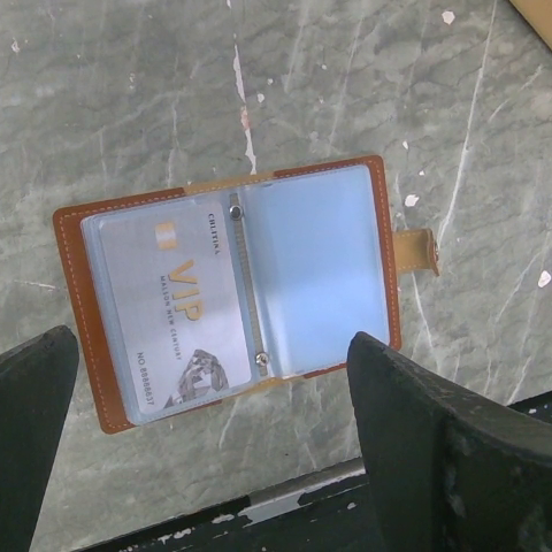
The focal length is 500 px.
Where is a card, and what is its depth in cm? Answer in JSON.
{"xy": [166, 244], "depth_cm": 21.4}
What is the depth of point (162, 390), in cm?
22.1
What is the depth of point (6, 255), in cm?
20.8
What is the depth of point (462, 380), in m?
0.288
